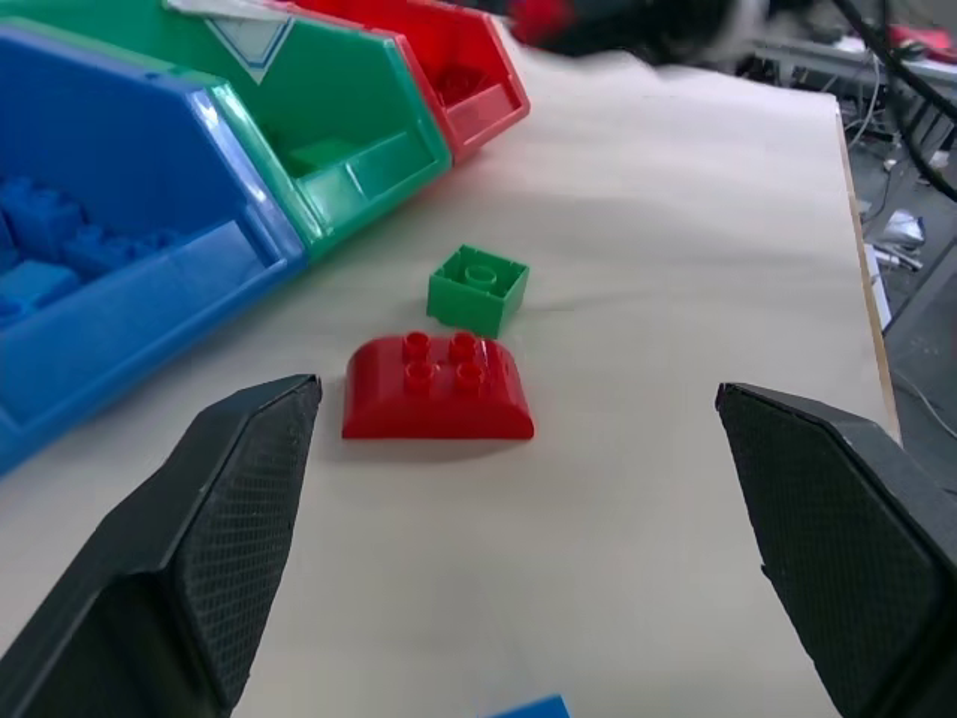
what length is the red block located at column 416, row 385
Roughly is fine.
0.06 m

